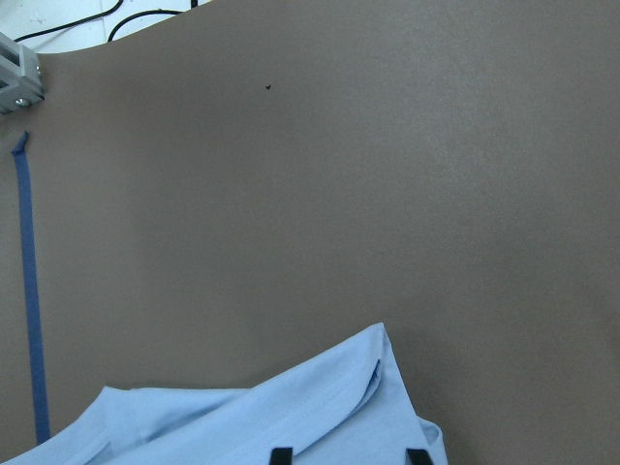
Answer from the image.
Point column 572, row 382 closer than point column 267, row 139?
Yep
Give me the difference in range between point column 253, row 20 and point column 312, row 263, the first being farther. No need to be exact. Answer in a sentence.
The depth of point column 253, row 20 minus the depth of point column 312, row 263 comes out to 4 centimetres.
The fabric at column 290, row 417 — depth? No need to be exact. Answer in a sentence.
The fabric at column 290, row 417 has a depth from the camera of 24 centimetres.
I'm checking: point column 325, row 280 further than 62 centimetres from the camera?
Nope
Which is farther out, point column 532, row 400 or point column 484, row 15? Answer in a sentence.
Measured from the camera, the farther of point column 532, row 400 and point column 484, row 15 is point column 484, row 15.
